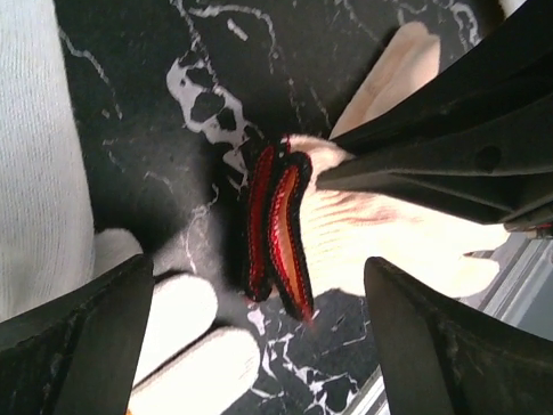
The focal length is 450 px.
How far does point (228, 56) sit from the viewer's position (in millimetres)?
187

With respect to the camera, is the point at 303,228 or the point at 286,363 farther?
the point at 286,363

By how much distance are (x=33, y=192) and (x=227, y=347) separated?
9.8 cm

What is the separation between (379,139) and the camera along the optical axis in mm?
176

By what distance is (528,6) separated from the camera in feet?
0.422

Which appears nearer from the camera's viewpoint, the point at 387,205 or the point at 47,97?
the point at 47,97

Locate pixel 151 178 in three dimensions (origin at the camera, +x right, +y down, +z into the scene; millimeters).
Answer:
(-49, -11, 173)

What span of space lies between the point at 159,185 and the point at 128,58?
0.048 meters

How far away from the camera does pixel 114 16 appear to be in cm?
15.9

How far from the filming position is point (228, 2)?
0.185m

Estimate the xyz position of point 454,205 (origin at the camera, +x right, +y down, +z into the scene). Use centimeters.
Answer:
(7.5, -0.1, 19.0)

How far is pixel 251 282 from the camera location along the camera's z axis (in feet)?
0.624

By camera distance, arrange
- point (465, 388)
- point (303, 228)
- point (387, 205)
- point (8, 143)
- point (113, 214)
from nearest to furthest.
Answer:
point (465, 388) → point (8, 143) → point (113, 214) → point (303, 228) → point (387, 205)

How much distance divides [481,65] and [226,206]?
11.0cm

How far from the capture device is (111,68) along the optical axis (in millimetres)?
159

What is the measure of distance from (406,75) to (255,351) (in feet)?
0.519

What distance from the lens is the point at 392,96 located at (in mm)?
232

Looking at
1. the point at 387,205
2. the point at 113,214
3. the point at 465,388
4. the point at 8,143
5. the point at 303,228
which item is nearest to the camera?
the point at 465,388

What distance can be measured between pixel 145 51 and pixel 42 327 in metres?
0.116

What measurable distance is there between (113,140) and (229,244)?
6.6cm

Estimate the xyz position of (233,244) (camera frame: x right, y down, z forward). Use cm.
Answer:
(-1.9, 1.6, 19.7)

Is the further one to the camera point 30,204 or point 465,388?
point 30,204

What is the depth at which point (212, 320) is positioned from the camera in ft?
0.615
